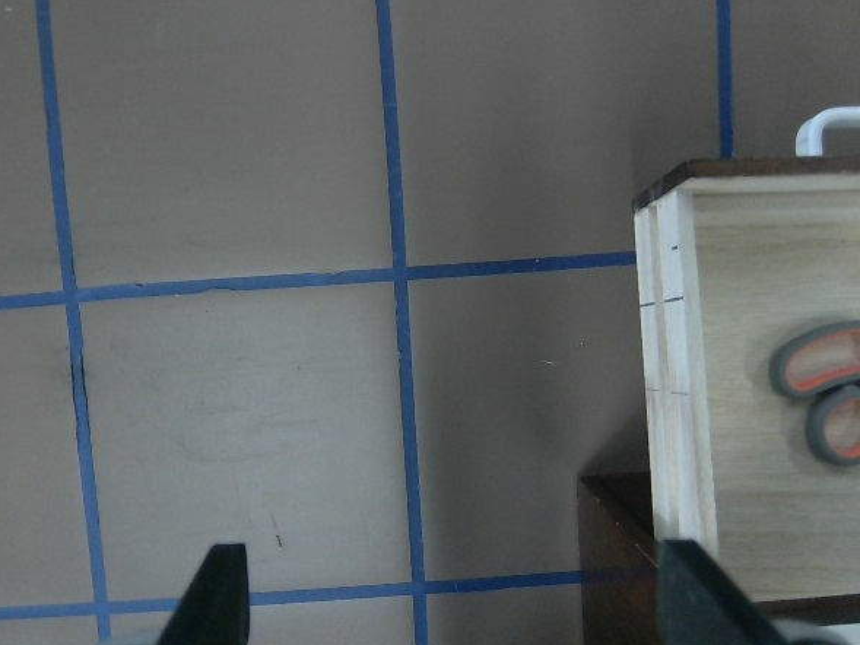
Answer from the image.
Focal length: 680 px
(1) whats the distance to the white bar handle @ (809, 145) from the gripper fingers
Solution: 0.323 meters.
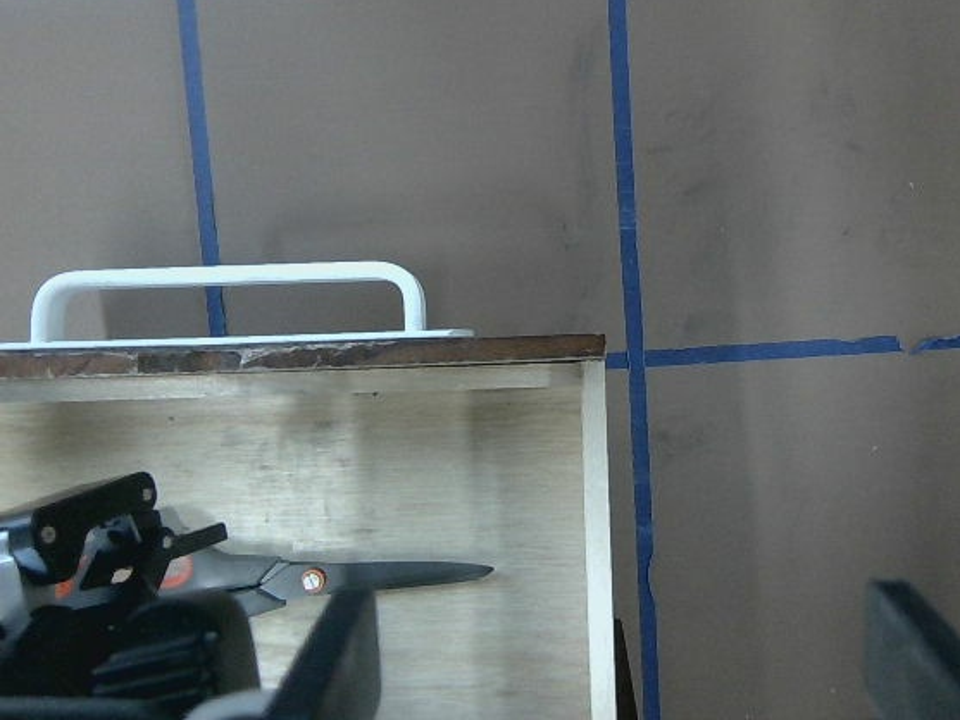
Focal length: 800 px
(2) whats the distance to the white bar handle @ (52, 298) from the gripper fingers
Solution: 0.298 meters.
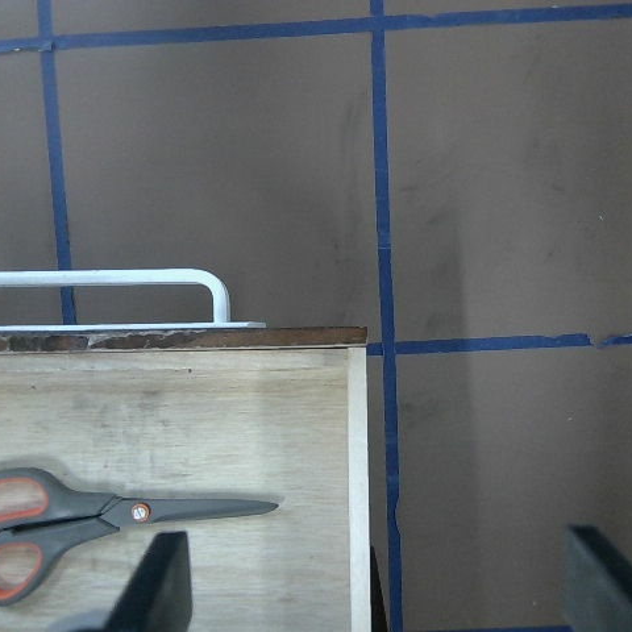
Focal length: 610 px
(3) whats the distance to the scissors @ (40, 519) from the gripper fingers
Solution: 0.279 meters.
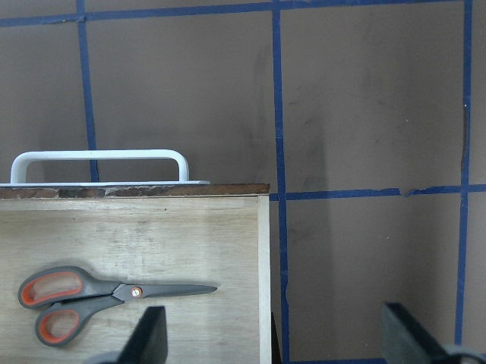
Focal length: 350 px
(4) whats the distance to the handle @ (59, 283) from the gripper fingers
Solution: 0.287 meters.
